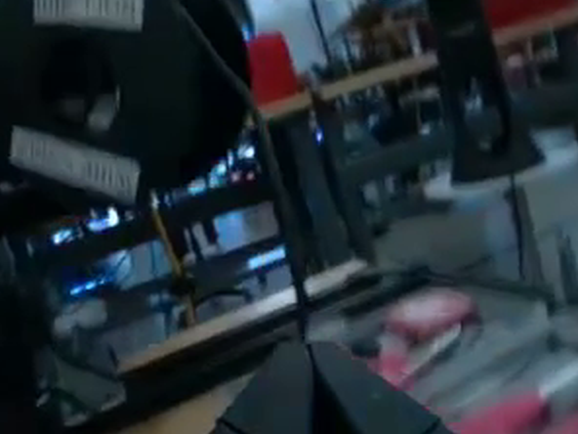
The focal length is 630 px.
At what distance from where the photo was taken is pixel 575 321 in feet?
1.266

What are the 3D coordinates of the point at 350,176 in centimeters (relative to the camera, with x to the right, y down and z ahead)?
(22.4, -14.6, 241.0)

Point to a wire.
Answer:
(303, 317)

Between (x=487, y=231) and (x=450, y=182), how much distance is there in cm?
161.2

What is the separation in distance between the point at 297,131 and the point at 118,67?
2.244 m

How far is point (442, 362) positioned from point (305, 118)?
2044 mm

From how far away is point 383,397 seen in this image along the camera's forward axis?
0.268ft

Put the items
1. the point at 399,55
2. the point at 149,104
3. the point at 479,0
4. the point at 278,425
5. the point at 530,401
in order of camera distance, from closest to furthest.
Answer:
1. the point at 278,425
2. the point at 149,104
3. the point at 530,401
4. the point at 479,0
5. the point at 399,55

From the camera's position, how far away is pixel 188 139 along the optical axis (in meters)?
0.158

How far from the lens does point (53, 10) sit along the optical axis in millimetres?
171

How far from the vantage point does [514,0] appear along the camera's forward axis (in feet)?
8.026

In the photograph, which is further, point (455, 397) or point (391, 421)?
point (455, 397)

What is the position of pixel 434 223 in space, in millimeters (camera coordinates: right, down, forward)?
(793, 43, 3561)

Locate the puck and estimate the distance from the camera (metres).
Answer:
(116, 85), 0.167 metres

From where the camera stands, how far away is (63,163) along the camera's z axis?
6.80 inches

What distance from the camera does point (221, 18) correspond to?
0.557 feet

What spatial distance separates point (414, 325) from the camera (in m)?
0.443

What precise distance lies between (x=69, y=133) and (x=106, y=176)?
19 millimetres

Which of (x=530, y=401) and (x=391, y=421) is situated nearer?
(x=391, y=421)
